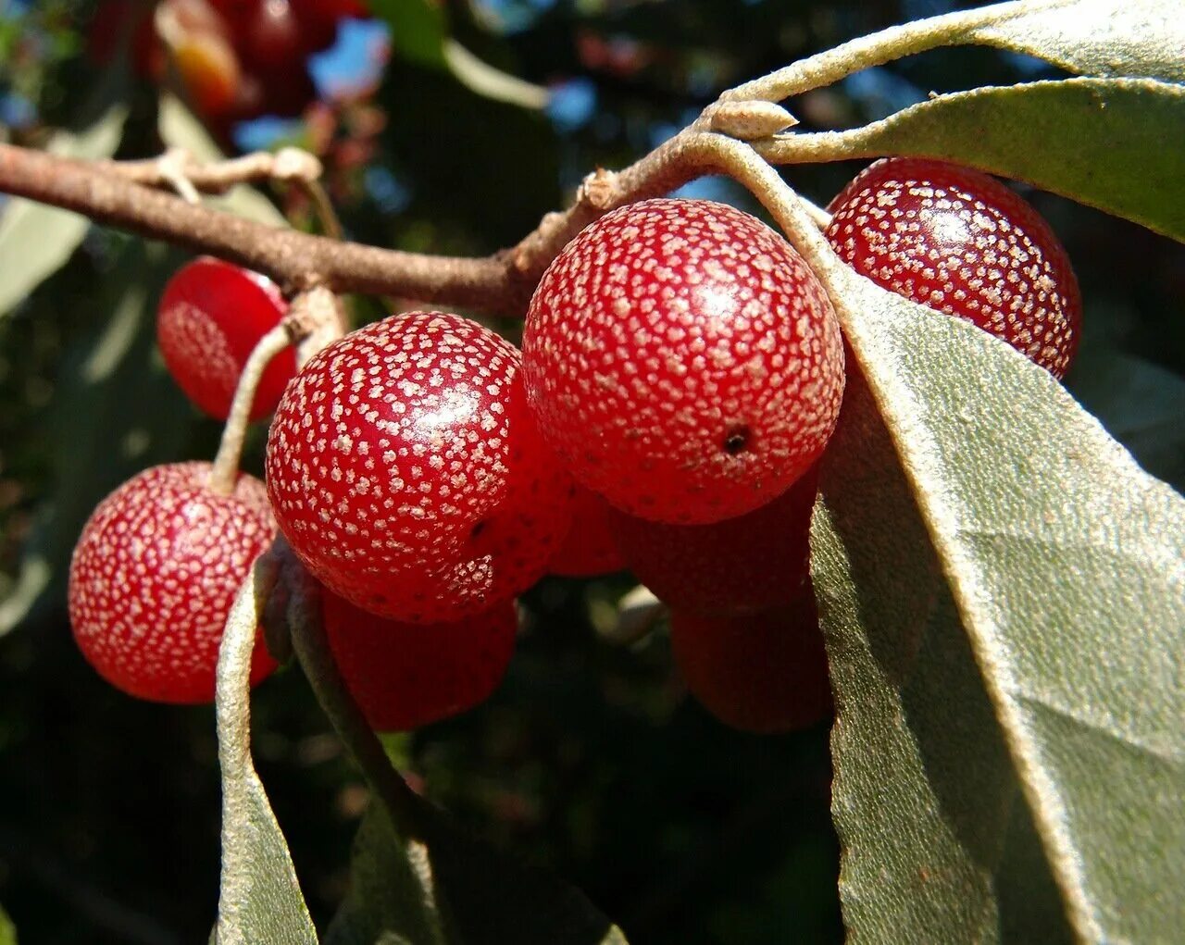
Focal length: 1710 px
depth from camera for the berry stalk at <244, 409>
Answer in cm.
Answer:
4.8 cm
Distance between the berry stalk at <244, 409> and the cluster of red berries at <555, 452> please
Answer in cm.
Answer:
1.3 cm
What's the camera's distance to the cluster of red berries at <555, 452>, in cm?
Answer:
3.8 cm
